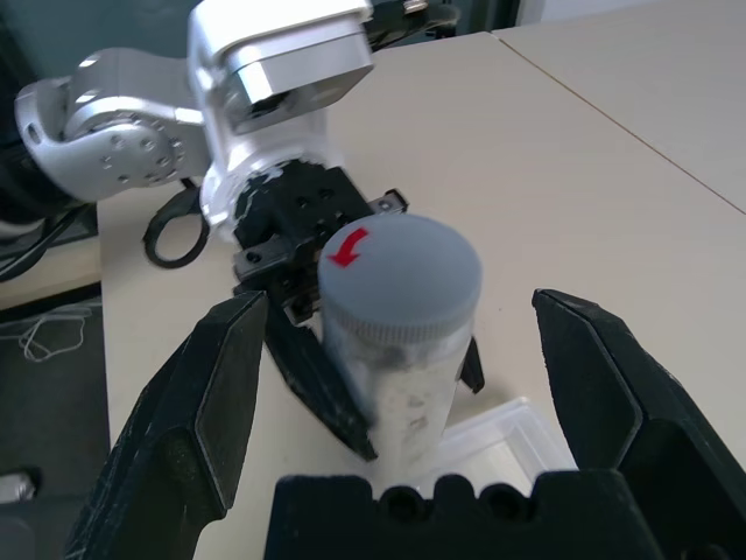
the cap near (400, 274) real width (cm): 5.0
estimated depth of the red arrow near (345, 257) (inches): 5.9
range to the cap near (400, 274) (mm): 144
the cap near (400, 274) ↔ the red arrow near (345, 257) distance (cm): 1.9
